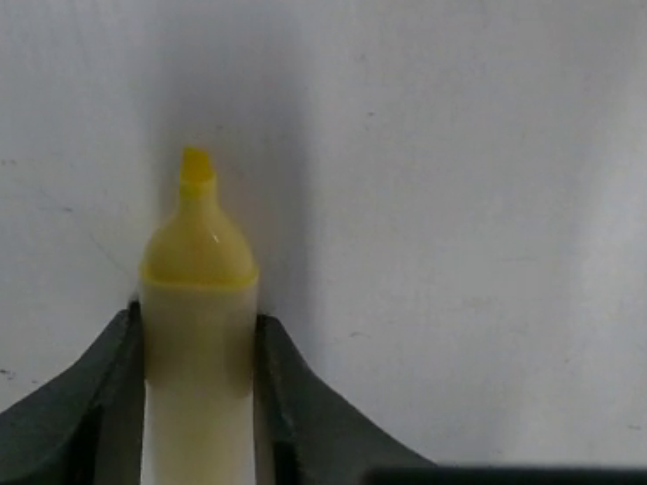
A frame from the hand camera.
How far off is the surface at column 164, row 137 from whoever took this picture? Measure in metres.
About 0.128 m
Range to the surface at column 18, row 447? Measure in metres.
About 0.074 m
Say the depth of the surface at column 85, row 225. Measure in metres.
About 0.136 m
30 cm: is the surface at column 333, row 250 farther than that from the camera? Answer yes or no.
No
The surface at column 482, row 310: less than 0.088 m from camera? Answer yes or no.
No
